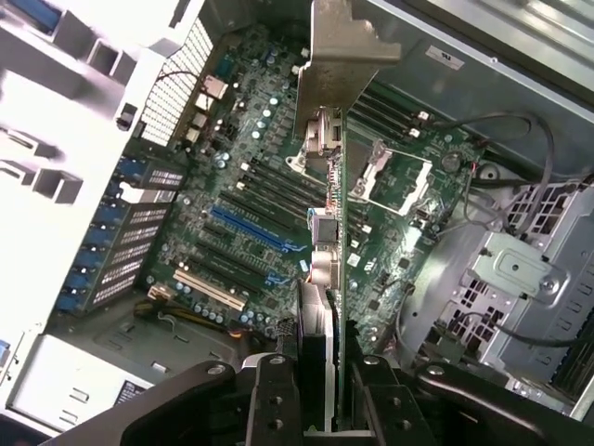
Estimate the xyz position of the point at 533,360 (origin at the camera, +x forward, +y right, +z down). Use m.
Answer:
(0.344, 0.226, 0.126)

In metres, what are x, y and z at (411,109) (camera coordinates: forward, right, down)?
(0.399, 0.127, -0.130)

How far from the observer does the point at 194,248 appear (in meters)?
0.413

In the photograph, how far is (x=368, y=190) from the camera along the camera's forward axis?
39.5cm

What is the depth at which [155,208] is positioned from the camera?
0.363 m

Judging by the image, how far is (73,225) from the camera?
10.32 inches

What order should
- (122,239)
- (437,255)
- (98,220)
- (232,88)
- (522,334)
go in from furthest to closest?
(437,255)
(232,88)
(522,334)
(122,239)
(98,220)

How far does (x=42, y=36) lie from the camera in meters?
0.375

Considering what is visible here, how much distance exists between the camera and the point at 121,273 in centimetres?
35.8

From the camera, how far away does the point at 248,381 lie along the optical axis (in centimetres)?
10.5

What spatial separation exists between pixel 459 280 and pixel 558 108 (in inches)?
8.72

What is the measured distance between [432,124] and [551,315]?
0.217 m

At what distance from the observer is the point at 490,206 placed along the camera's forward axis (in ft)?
1.393

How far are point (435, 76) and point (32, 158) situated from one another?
0.443m

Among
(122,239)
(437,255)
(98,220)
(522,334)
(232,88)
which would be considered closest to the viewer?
(98,220)

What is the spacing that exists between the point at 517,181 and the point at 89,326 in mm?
468

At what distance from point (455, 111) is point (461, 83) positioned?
64 mm

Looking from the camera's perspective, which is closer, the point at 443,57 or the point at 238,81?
the point at 443,57

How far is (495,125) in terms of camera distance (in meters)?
0.361

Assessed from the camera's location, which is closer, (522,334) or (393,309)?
(522,334)

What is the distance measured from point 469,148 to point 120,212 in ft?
1.191

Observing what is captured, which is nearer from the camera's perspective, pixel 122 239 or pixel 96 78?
pixel 122 239

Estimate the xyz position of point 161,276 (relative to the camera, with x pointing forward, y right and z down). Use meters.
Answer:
(0.416, -0.154, 0.056)
